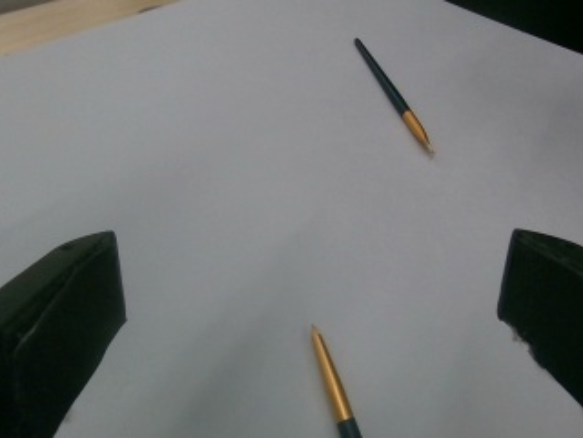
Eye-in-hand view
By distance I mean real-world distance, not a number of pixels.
The direct distance between the point at [75, 70] and the point at [356, 367] works out to 10.5 in.
From the point at [336, 35] to the point at [356, 358] it is 11.5 in.
The difference in camera distance, the point at [336, 35] minus the point at [75, 70], is 3.4 in.
In camera coordinates, the point at [356, 358] has a depth of 6.8 in.
